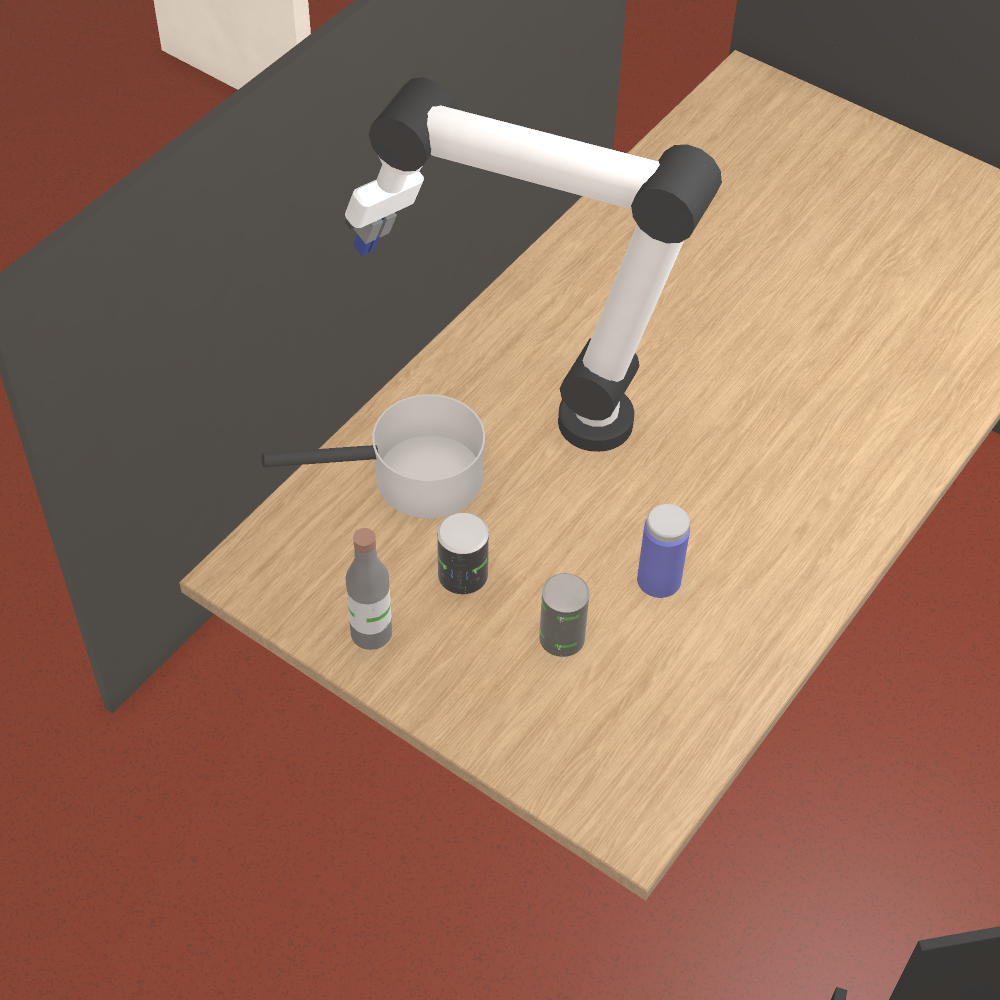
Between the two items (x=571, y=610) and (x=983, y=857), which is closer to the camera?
(x=571, y=610)

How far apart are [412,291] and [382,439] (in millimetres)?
703

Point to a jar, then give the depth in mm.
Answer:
(663, 550), 2464 mm

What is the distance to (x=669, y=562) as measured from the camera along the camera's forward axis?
2486 mm

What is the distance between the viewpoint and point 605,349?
8.439 feet

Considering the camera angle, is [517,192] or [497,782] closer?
[497,782]

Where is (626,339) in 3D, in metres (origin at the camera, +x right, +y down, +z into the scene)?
(0.184, -0.234, 2.542)

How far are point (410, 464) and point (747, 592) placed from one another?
555mm

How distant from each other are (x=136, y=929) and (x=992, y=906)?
1438 millimetres

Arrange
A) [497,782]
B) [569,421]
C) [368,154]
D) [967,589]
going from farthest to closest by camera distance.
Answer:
1. [967,589]
2. [368,154]
3. [569,421]
4. [497,782]

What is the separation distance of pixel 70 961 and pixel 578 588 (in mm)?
1120

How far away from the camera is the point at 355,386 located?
331.0 centimetres

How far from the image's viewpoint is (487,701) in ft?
8.035

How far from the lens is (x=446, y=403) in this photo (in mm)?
2678

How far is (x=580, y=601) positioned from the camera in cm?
240.8

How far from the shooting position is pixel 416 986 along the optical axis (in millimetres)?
2843

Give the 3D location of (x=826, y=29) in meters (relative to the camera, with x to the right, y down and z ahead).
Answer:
(0.597, -0.860, 3.187)

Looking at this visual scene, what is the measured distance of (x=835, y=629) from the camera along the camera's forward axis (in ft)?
8.313

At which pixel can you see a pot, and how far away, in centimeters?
(415, 455), 271.5 centimeters
